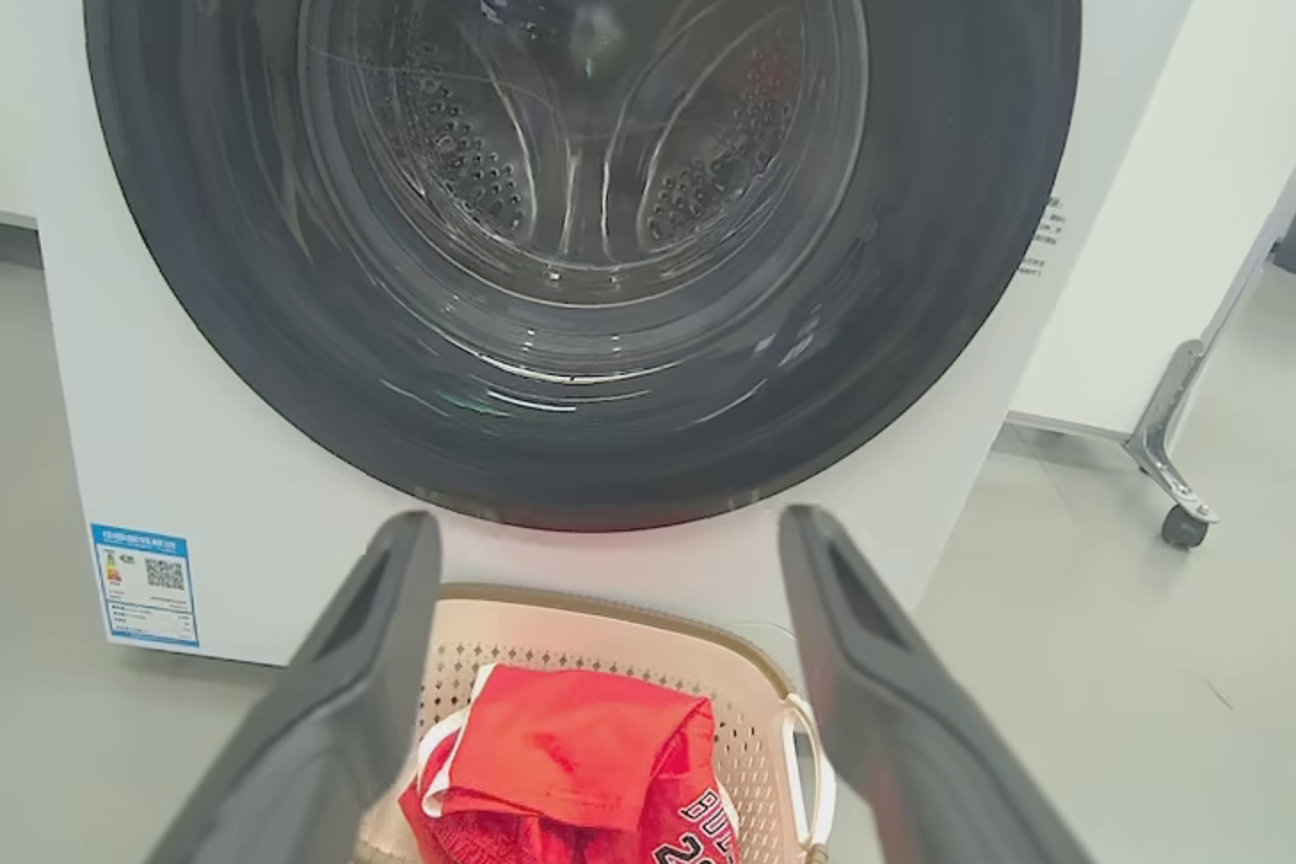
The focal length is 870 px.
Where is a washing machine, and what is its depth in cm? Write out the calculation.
Pixel: (589, 80)
Endpoints: (38, 210), (1094, 210)
Apparent size = 1094 - 38 = 1056 px
Physical size ≈ 54.7 cm
Depth = focal length * physical size / apparent size = 870 * 54.7 / 1056 = 45.1 cm
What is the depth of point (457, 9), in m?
0.443
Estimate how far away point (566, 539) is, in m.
0.571
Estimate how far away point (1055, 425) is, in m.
1.187
